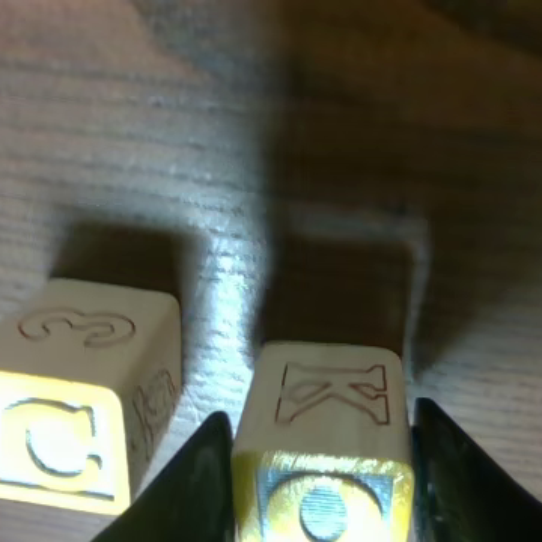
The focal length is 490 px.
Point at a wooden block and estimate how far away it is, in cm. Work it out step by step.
Pixel: (322, 444)
Opposite edges: (235, 442), (410, 442)
Apparent size = 410 - 235 = 175 px
Real size ≈ 2.9 cm
Depth = focal length × real size / apparent size = 490 × 2.9 / 175 = 8.1 cm
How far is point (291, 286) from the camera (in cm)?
9.9
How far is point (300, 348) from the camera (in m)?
0.10
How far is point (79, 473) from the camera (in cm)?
8.5
